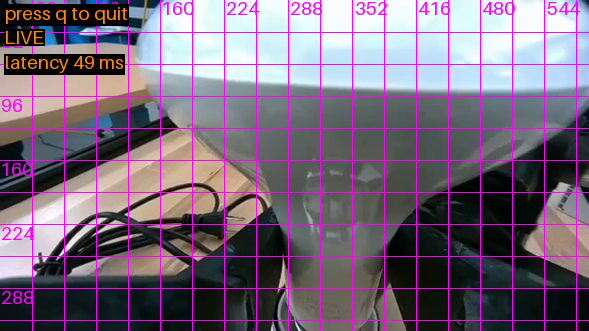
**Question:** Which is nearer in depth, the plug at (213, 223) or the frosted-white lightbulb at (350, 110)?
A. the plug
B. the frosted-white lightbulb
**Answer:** B.

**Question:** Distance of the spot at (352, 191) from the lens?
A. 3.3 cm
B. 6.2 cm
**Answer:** B.

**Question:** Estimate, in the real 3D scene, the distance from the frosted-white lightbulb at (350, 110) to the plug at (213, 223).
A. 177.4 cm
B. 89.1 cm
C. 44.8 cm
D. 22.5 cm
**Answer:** D.

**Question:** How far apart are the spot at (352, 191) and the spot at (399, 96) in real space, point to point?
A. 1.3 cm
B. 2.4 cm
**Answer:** B.

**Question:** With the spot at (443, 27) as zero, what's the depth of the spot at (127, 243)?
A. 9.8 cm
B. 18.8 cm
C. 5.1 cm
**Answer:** B.

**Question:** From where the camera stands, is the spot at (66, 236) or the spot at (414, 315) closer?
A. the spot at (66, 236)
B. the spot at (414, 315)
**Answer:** B.

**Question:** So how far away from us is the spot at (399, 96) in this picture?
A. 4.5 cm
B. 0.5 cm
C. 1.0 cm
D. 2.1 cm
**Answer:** A.

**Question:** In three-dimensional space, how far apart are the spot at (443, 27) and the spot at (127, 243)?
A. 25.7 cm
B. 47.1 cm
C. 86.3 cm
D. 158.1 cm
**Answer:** A.

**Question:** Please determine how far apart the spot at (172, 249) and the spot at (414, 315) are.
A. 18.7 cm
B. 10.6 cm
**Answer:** A.

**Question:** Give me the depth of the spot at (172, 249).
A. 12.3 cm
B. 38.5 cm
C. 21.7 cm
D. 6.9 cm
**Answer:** C.

